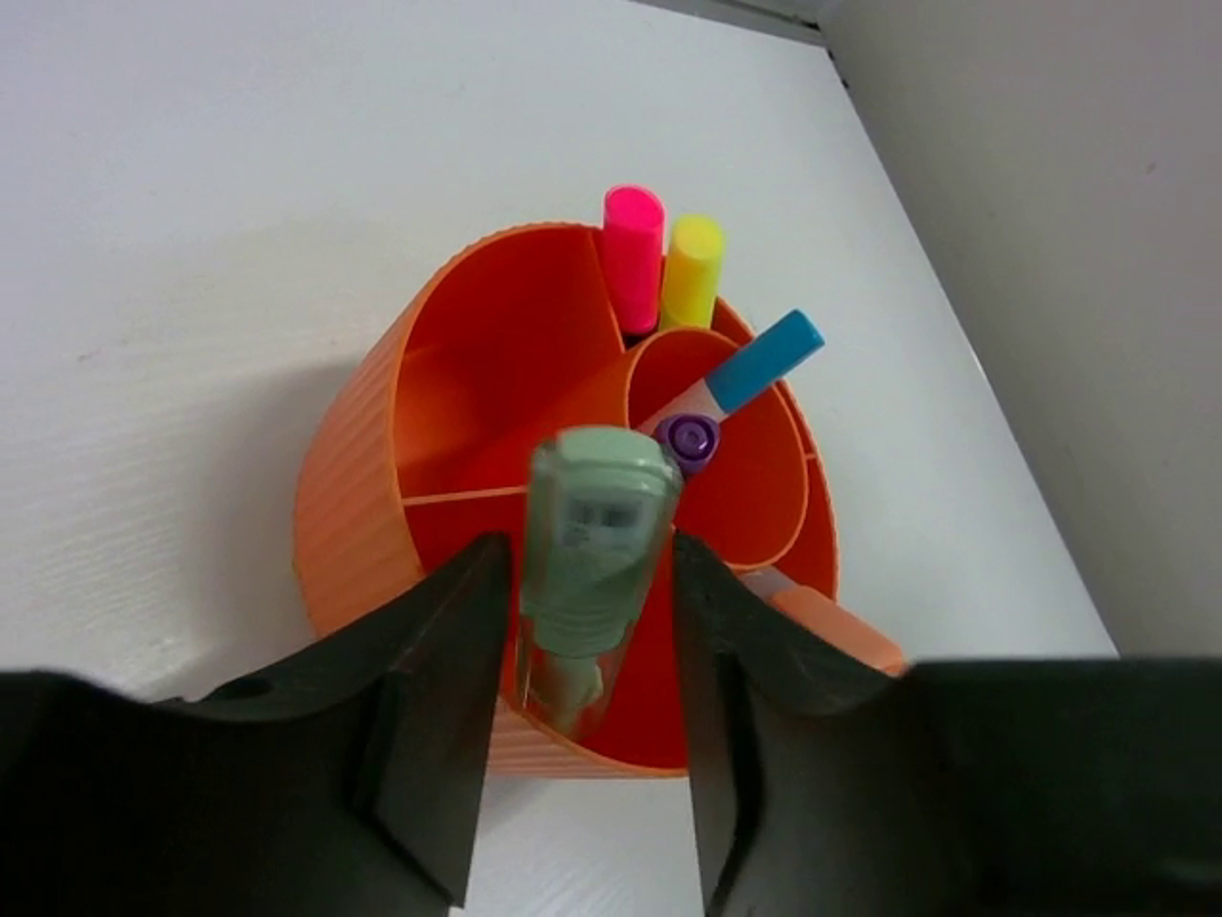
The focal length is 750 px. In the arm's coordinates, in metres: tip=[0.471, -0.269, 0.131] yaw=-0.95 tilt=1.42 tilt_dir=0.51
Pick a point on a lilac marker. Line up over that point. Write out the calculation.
Lilac marker: at (690, 438)
Where the gripper would land: (584, 552)
Error right in the image ≈ 0.009 m
Error up in the image ≈ 0.017 m
Image right, in the arm's axes = (cos(yaw), sin(yaw)) = (cos(-0.95), sin(-0.95)) = (0.582, -0.813)
Image up, in the arm's axes = (-sin(yaw), cos(yaw)) = (0.813, 0.582)
Move = error right · image right + error up · image up = 0.009 · (0.582, -0.813) + 0.017 · (0.813, 0.582) = (0.019, 0.003) m
Goal = tip + move = (0.471, -0.269) + (0.019, 0.003) = (0.490, -0.266) m
Distance to move = √(0.019² + 0.003²) = 0.019 m
Already lined up (within 0.02 m)? 0.019 < 0.02, so yes
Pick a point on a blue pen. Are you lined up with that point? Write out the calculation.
Blue pen: at (745, 377)
Where the gripper would land: (584, 552)
Error right in the image ≈ 0.042 m
Error up in the image ≈ 0.054 m
Image right, in the arm's axes = (cos(yaw), sin(yaw)) = (cos(-0.95), sin(-0.95)) = (0.582, -0.813)
Image up, in the arm's axes = (-sin(yaw), cos(yaw)) = (0.813, 0.582)
Move = error right · image right + error up · image up = 0.042 · (0.582, -0.813) + 0.054 · (0.813, 0.582) = (0.068, -0.003) m
Goal = tip + move = (0.471, -0.269) + (0.068, -0.003) = (0.539, -0.272) m
Distance to move = √(0.068² + (-0.003)²) = 0.068 m
Lined up (within 0.02 m)? 0.068 ≥ 0.02, so no
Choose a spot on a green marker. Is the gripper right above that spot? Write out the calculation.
Green marker: at (604, 482)
Where the gripper would land: (584, 552)
Error right in the image ≈ -0.011 m, after correcting for the viewing angle (in raw pixels, the point is right of the landing spot)
Error up in the image ≈ 0.002 m
Image right, in the arm's axes = (cos(yaw), sin(yaw)) = (cos(-0.95), sin(-0.95)) = (0.582, -0.813)
Image up, in the arm's axes = (-sin(yaw), cos(yaw)) = (0.813, 0.582)
Move = error right · image right + error up · image up = -0.011 · (0.582, -0.813) + 0.002 · (0.813, 0.582) = (-0.005, 0.010) m
Goal = tip + move = (0.471, -0.269) + (-0.005, 0.010) = (0.466, -0.259) m
Distance to move = √((-0.005)² + 0.010²) = 0.011 m
Lined up (within 0.02 m)? 0.011 < 0.02, so yes
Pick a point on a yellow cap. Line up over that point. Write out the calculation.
Yellow cap: at (697, 243)
Where the gripper would land: (584, 552)
Error right in the image ≈ 0.033 m
Error up in the image ≈ 0.099 m
Image right, in the arm's axes = (cos(yaw), sin(yaw)) = (cos(-0.95), sin(-0.95)) = (0.582, -0.813)
Image up, in the arm's axes = (-sin(yaw), cos(yaw)) = (0.813, 0.582)
Move = error right · image right + error up · image up = 0.033 · (0.582, -0.813) + 0.099 · (0.813, 0.582) = (0.100, 0.031) m
Goal = tip + move = (0.471, -0.269) + (0.100, 0.031) = (0.571, -0.238) m
Distance to move = √(0.100² + 0.031²) = 0.105 m
Already lined up (within 0.02 m)? 0.105 ≥ 0.02, so no
